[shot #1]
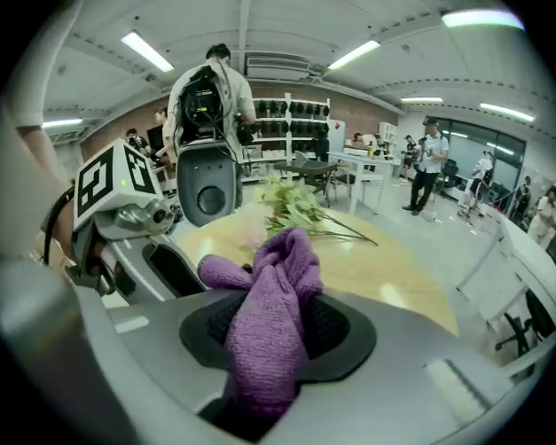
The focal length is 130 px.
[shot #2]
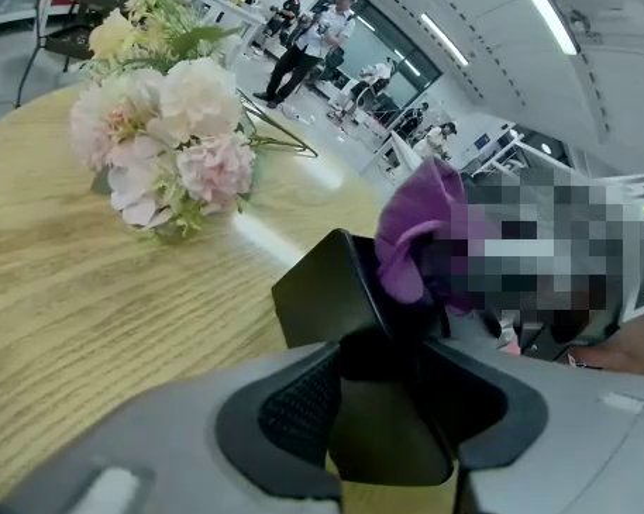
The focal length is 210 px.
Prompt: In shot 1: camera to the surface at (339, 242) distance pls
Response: 0.9 ft

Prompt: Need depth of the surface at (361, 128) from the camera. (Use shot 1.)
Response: 10.7 ft

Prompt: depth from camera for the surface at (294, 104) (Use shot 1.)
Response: 7.5 ft

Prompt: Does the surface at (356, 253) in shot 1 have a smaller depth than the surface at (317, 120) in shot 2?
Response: yep

